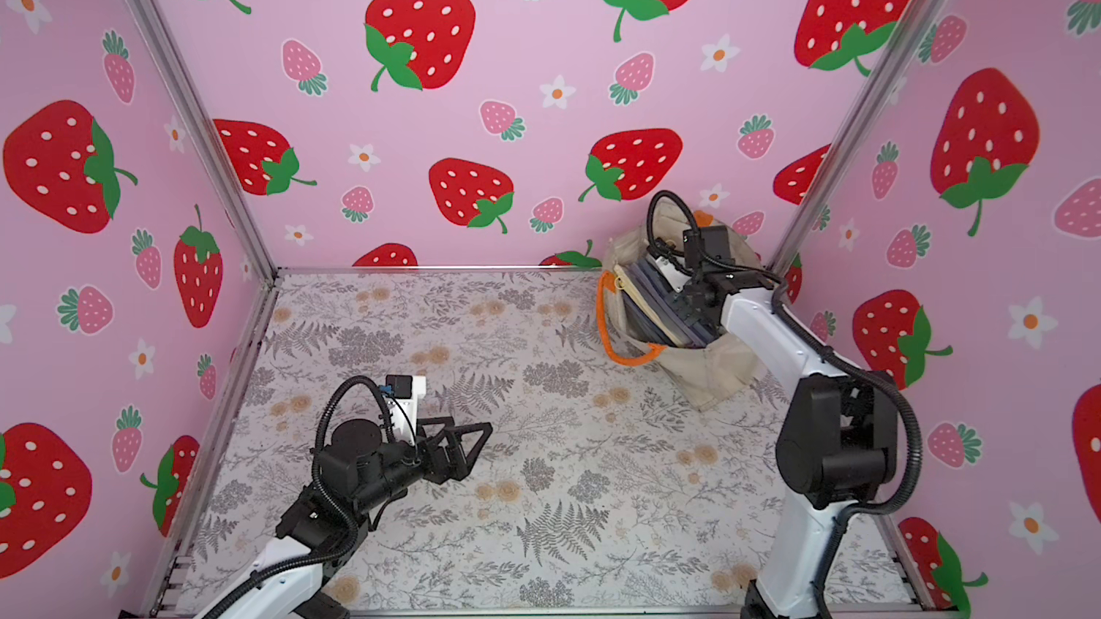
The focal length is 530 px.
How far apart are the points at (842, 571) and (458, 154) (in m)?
0.971
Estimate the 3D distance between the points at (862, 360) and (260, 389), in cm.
113.8
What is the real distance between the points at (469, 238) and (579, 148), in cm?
31.4
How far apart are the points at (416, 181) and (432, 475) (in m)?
0.643
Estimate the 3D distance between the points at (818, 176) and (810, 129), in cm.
11.1
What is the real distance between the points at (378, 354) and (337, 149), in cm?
41.1
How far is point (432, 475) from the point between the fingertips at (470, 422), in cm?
10.6
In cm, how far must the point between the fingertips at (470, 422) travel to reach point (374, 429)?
18.4
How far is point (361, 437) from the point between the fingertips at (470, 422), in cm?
19.9
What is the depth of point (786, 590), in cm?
62.8
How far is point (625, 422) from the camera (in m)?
0.994
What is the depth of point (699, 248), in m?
0.760
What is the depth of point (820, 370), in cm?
55.1
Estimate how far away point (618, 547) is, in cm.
85.1
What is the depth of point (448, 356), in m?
1.085
